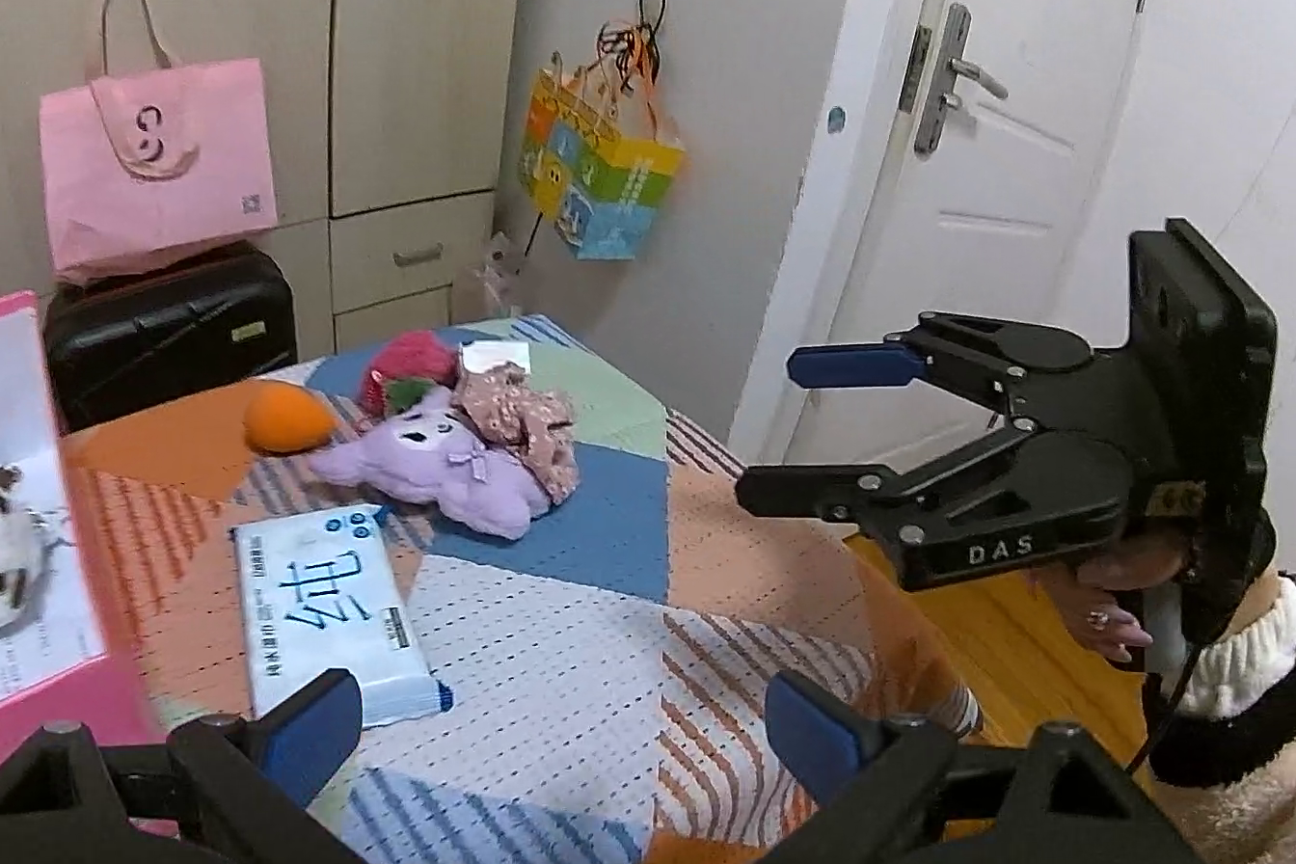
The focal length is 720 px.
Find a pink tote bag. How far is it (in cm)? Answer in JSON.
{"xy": [159, 175], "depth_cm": 76.2}
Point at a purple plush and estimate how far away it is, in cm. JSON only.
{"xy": [421, 453], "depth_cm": 36.6}
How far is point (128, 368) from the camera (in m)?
0.800
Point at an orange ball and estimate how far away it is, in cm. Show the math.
Position in the image: (287, 418)
Edge pixels: (286, 453), (294, 385)
Apparent size = √((294 − 286)² + (453 − 385)²) = 68 px
True size ≈ 4.0 cm
Distance = focal length × true size ÷ apparent size = 720 × 4.0 ÷ 68 = 42.4 cm
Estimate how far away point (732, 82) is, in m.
0.795
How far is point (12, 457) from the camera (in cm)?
35.7
